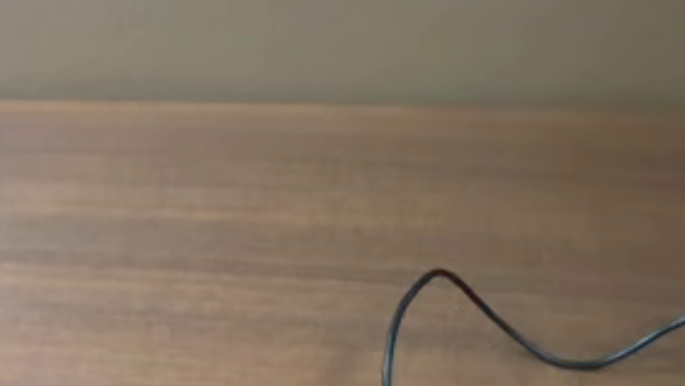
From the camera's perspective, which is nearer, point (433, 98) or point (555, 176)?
point (555, 176)

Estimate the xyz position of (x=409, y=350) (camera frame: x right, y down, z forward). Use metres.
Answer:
(0.032, 0.075, 0.385)

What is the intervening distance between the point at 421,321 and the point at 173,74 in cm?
34.7

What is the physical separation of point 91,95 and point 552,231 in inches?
15.97

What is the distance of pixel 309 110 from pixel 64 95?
0.718ft

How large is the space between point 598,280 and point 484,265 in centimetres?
6.0

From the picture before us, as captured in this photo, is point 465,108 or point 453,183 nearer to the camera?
point 453,183

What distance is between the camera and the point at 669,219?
47.6 cm

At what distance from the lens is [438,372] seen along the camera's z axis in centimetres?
37.1

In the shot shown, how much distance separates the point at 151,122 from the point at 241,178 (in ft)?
0.407

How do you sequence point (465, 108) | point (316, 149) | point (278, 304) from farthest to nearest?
point (465, 108) > point (316, 149) > point (278, 304)

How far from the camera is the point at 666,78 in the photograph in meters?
0.614

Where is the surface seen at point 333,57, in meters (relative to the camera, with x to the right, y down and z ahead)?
(-0.007, -0.110, 0.629)

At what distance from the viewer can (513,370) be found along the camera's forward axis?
1.221 ft

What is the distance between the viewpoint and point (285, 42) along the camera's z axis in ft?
2.055

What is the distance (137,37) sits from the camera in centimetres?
63.4

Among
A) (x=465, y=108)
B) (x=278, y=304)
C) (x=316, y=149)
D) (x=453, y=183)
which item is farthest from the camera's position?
(x=465, y=108)

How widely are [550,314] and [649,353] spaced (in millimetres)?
49

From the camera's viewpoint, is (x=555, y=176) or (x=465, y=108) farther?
(x=465, y=108)

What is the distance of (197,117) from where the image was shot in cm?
62.1

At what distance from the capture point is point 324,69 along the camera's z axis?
0.635m

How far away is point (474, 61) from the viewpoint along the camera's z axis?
0.621 meters

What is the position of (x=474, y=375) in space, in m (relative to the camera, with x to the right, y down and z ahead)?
(0.060, 0.082, 0.369)
